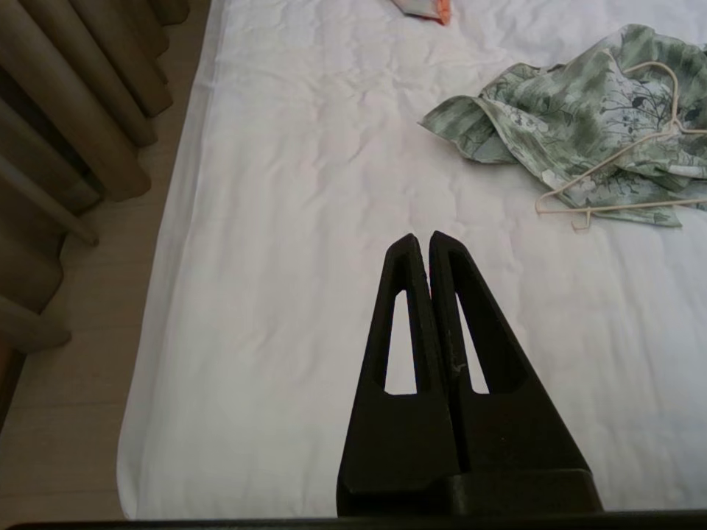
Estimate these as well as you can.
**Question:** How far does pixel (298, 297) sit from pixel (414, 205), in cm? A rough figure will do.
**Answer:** 20 cm

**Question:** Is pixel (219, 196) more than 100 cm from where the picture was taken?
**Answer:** no

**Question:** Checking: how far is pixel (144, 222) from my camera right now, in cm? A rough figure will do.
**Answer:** 150 cm

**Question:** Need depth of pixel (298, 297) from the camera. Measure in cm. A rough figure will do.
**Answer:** 61 cm

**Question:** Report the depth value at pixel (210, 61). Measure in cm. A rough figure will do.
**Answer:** 86 cm

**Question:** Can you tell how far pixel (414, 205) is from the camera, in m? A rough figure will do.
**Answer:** 0.65 m

